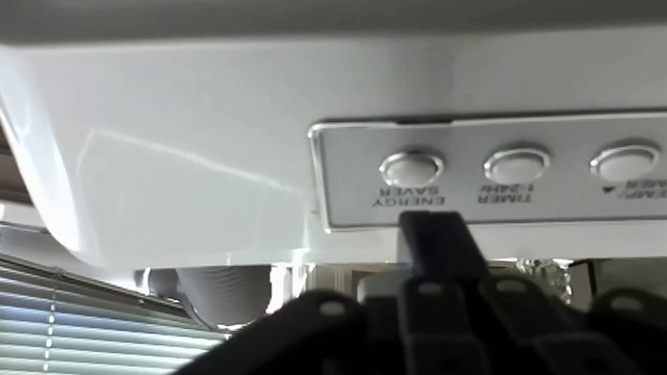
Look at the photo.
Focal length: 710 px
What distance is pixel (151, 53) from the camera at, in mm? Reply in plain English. Measured from the camera, pixel (151, 53) is 147 mm away.
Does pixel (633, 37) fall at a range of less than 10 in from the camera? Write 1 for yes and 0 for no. 1
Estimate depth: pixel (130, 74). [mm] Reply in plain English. The range from the camera to pixel (130, 74) is 152 mm.
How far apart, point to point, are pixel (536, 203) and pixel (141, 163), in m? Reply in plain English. The vector from pixel (536, 203) to pixel (141, 163) has a length of 0.105 m.
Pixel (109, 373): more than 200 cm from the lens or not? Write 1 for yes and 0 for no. 0
